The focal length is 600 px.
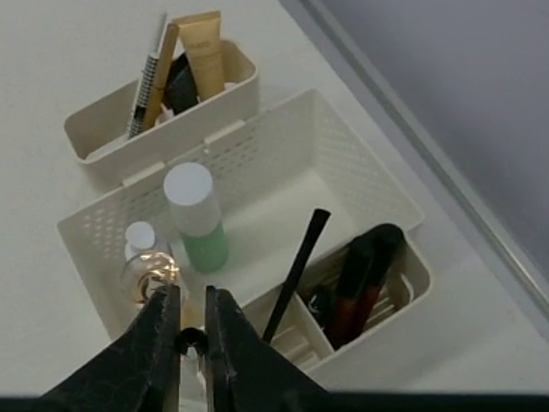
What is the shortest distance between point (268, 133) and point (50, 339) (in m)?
0.223

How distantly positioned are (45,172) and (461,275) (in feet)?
1.126

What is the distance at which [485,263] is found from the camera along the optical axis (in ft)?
1.515

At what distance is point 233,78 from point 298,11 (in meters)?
0.222

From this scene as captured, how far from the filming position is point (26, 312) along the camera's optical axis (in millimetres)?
435

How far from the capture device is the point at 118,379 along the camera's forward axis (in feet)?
0.278

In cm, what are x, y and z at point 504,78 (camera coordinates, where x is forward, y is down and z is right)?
(45.6, -9.2, 16.5)

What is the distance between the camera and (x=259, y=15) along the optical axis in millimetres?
568

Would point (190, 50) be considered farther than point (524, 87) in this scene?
No

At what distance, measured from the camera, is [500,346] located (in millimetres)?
432

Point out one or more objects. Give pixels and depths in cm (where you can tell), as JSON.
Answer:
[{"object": "stick seen end-on", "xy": [193, 342]}, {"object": "clear bottle", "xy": [148, 257]}, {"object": "metal rail", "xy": [409, 124], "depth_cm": 53.8}, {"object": "leaning black stick", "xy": [295, 277], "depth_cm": 29.5}, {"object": "green-based bottle", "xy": [197, 218], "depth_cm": 36.5}, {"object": "beige tube", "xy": [200, 54], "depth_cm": 36.7}]

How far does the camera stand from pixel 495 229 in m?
0.496

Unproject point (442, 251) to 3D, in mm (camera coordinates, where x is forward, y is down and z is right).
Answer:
(464, 35, 124)

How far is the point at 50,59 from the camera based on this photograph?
545 mm

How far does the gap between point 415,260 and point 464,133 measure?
24.2 cm

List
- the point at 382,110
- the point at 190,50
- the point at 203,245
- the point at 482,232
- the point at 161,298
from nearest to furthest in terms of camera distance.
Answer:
the point at 161,298, the point at 190,50, the point at 203,245, the point at 482,232, the point at 382,110

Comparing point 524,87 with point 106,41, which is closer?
point 524,87

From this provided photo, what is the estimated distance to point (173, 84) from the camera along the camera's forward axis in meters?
0.372
